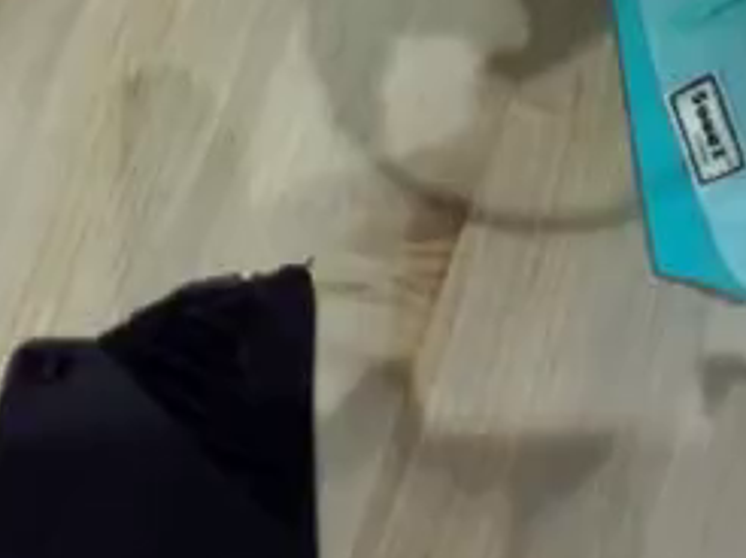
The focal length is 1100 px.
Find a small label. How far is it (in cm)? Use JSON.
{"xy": [702, 113], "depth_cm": 35.0}
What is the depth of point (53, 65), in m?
0.460
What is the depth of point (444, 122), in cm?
41.7
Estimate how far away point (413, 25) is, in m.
0.429
